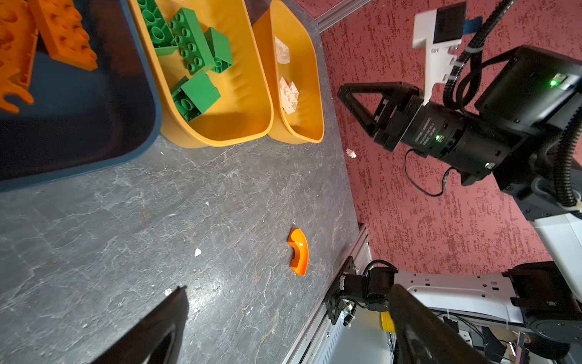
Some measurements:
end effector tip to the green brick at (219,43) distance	316 mm.
